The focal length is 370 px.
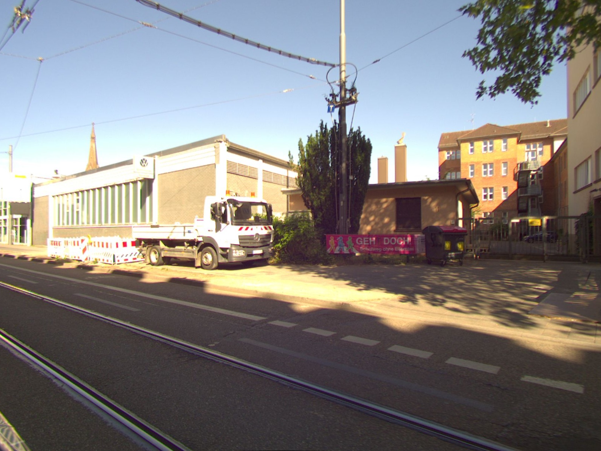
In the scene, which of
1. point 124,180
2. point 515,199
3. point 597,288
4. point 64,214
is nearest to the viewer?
point 597,288

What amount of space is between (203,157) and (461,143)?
63.6m

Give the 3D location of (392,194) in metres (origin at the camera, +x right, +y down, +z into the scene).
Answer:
(4.36, -1.45, 18.08)

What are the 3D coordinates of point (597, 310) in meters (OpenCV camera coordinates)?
(5.30, 1.48, 6.95)

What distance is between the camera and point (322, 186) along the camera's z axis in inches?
587

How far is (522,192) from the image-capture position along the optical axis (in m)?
71.4

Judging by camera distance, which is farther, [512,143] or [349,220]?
[512,143]

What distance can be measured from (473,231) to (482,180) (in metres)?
59.1

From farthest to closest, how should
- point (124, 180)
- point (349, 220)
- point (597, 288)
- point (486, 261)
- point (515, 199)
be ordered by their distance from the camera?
point (515, 199) > point (124, 180) > point (486, 261) > point (349, 220) > point (597, 288)

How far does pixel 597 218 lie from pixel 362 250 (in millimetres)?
10917

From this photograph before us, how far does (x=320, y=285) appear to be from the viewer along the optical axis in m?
10.1

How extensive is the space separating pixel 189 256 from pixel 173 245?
2103 mm

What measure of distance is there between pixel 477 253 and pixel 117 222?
856 inches

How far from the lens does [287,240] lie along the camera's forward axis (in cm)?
1487

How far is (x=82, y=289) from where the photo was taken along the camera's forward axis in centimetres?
989

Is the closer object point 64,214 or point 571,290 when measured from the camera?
point 571,290

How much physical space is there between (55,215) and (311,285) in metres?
31.7

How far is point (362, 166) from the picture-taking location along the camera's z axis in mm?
15055

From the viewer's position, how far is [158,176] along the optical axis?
70.9 feet

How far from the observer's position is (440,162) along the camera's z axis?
77.8m

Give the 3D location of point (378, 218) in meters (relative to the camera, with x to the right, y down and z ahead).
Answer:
(3.75, -0.35, 18.36)

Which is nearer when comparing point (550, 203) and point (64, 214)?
point (64, 214)

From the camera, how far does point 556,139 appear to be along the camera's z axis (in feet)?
225
